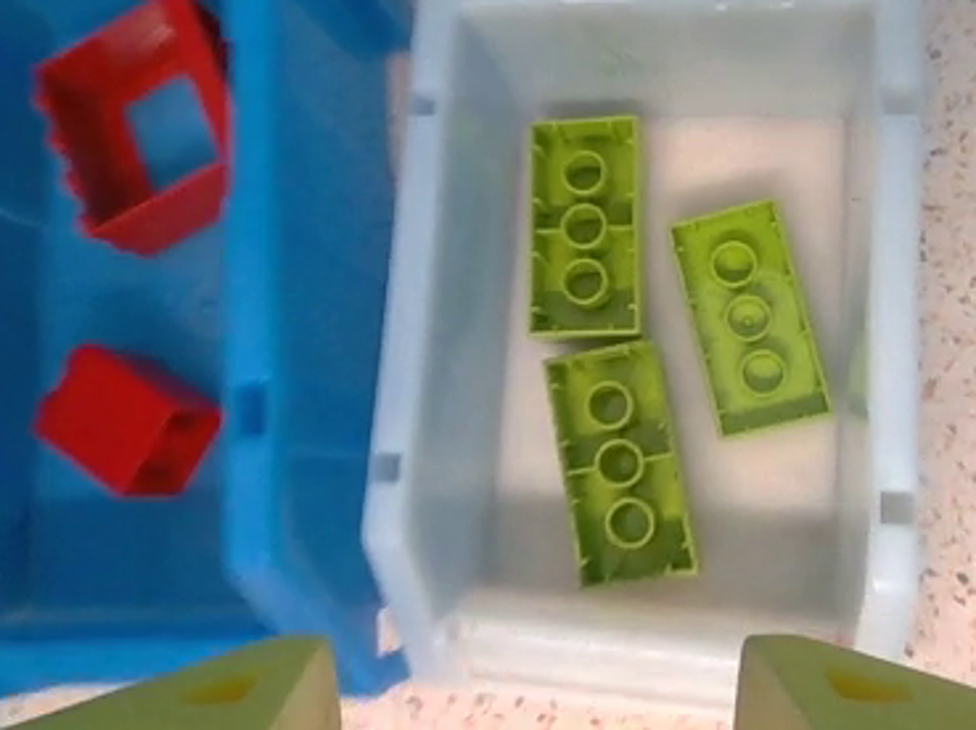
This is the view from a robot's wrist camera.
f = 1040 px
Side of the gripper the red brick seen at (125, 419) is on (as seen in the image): left
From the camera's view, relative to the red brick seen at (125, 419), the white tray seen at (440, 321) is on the right.
